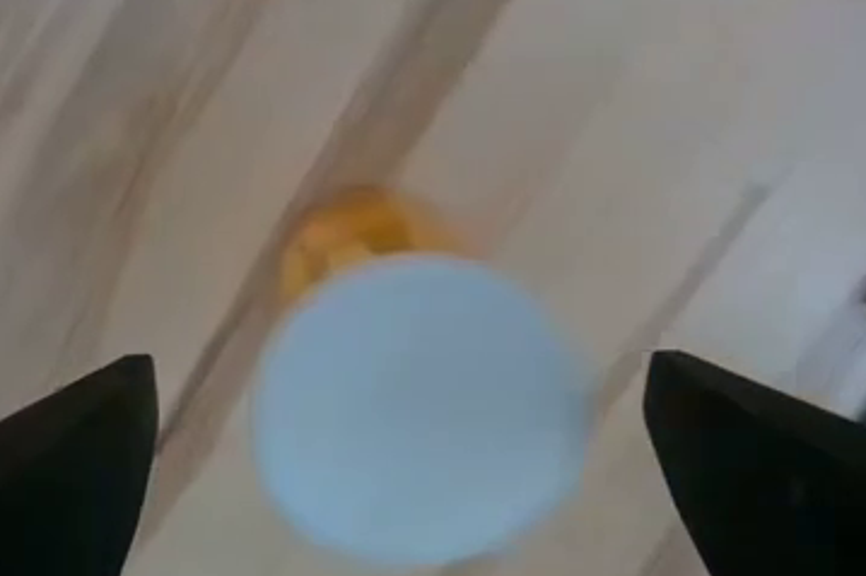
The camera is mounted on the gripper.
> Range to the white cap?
approx. 11.1 cm
